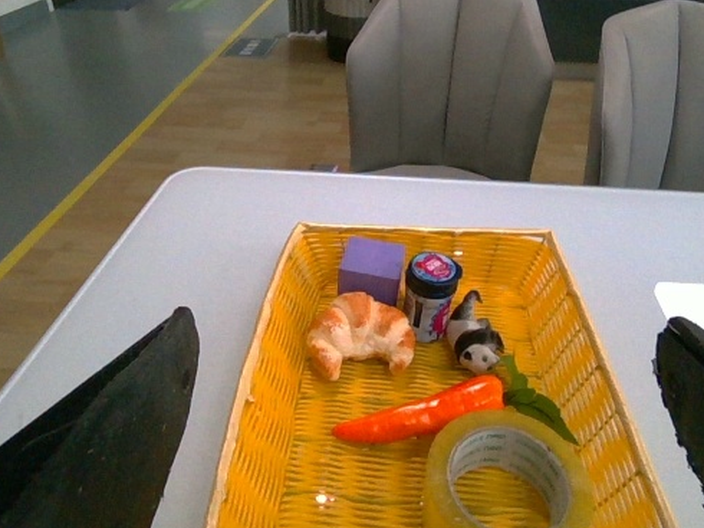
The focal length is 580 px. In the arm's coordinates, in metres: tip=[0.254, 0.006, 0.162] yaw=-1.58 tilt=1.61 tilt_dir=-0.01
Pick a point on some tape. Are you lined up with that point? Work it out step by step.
Tape: at (506, 486)
Spot straight below the gripper: below the image
Error right in the image ≈ 0.103 m
Error up in the image ≈ 0.204 m
Image right, in the arm's axes = (cos(yaw), sin(yaw)) = (cos(-1.58), sin(-1.58)) = (-0.009, -1.000)
Image up, in the arm's axes = (-sin(yaw), cos(yaw)) = (1.000, -0.009)
Move = error right · image right + error up · image up = 0.103 · (-0.009, -1.000) + 0.204 · (1.000, -0.009) = (0.203, -0.105) m
Goal = tip + move = (0.254, 0.006) + (0.203, -0.105) = (0.457, -0.099) m
Length of the move = √(0.203² + (-0.105)²) = 0.229 m
Lined up (within 0.02 m)? 0.229 ≥ 0.02, so no
